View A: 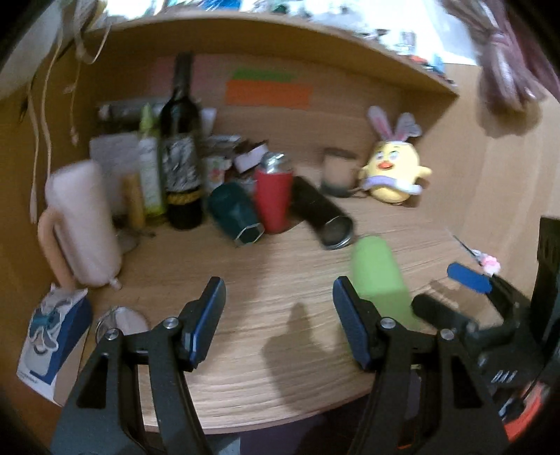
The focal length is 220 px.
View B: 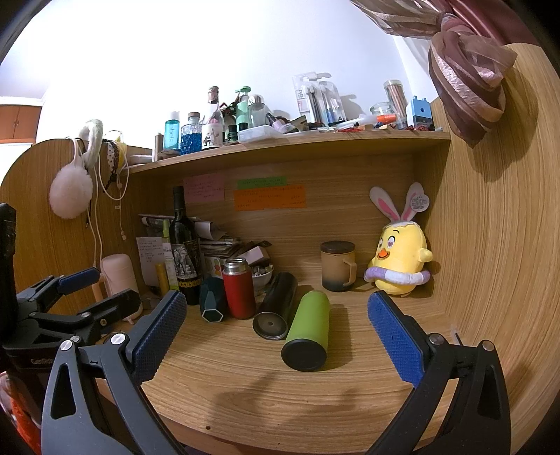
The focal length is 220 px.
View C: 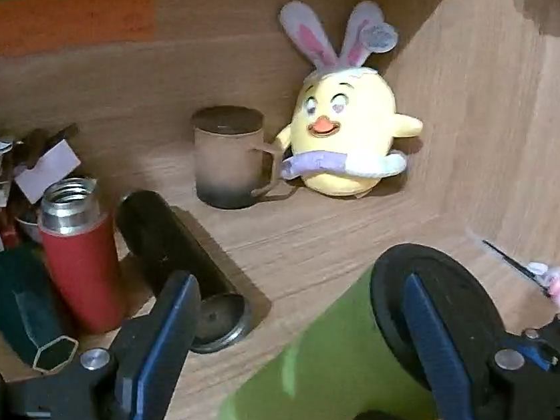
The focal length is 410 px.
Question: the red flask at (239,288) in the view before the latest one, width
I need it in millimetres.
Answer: 60 millimetres

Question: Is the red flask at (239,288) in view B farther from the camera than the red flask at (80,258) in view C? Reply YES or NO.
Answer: YES

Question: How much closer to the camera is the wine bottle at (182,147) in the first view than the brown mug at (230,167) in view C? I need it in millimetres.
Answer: 217 millimetres

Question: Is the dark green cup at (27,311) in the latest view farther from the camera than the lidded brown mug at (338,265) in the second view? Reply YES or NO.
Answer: NO

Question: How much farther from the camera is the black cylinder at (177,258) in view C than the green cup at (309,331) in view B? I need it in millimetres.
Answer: 47 millimetres

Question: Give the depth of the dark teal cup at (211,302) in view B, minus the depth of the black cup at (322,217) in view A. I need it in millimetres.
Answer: 93 millimetres

